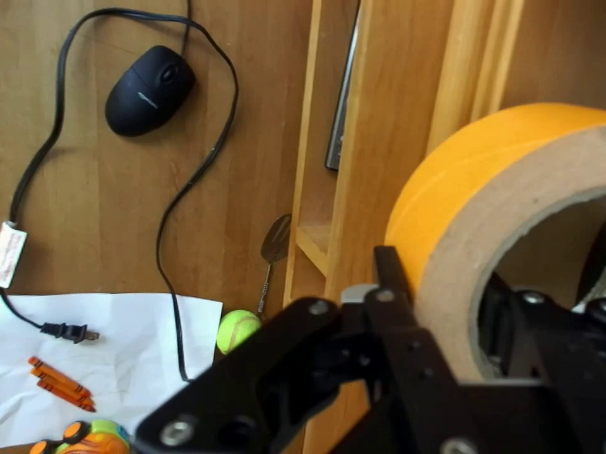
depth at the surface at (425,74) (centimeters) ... 20.6
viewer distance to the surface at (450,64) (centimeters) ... 17.7
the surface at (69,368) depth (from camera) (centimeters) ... 59.3
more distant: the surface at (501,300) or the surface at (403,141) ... surface at (403,141)
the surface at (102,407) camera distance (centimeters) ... 63.0
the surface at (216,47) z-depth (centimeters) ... 51.3
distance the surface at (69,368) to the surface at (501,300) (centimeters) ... 60.0
